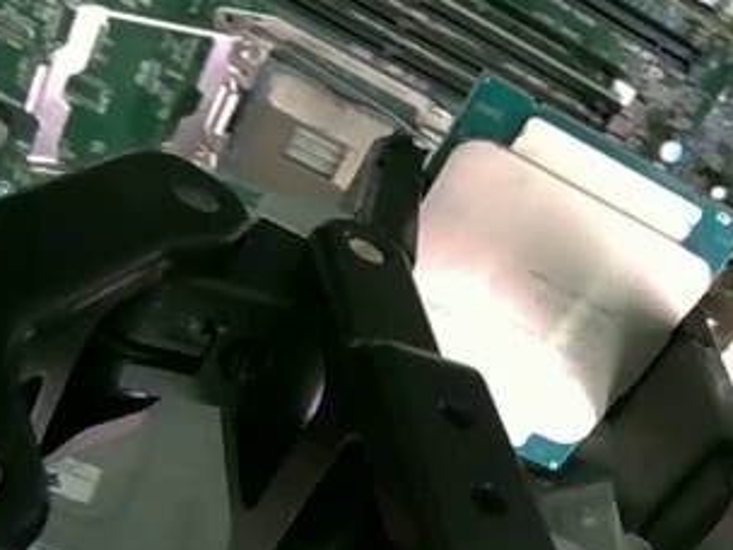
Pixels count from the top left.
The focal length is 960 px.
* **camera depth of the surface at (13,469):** 7.0 cm
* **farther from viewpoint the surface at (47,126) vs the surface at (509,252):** the surface at (47,126)
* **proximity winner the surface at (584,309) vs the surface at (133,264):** the surface at (133,264)
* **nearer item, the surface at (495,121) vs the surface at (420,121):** the surface at (495,121)
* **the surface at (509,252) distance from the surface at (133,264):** 6.2 cm
